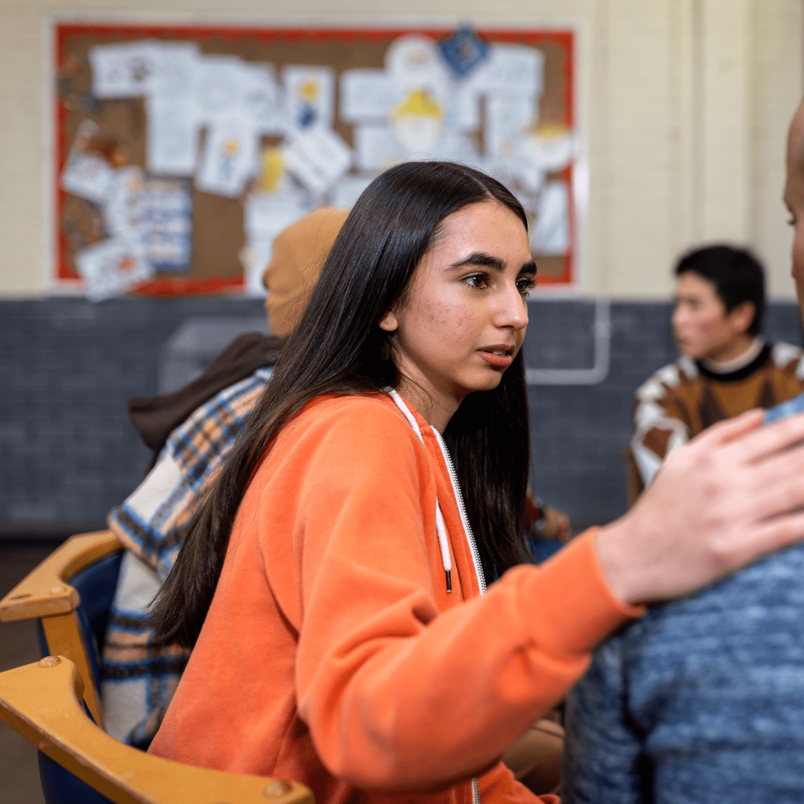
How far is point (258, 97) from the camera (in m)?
4.301
